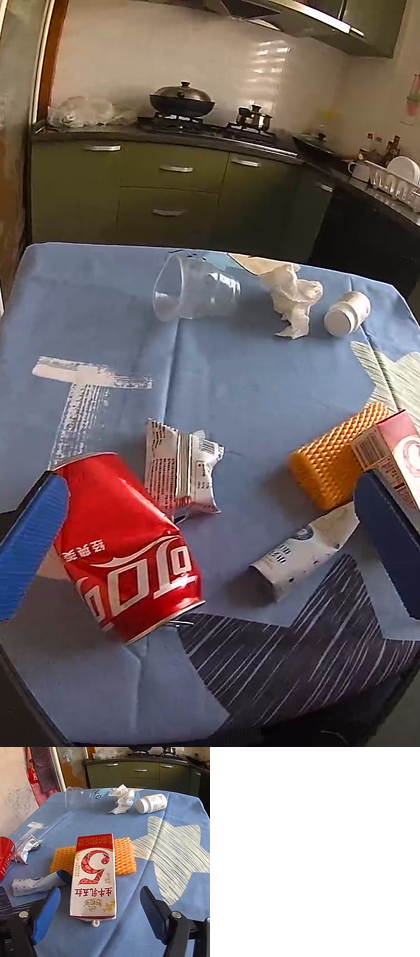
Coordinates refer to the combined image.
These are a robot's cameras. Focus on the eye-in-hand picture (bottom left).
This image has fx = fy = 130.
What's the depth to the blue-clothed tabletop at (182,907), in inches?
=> Around 5.7 in
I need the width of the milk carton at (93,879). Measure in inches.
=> Around 2.0 in
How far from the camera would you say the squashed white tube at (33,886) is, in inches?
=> Around 7.3 in
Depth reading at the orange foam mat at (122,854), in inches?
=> Around 8.1 in
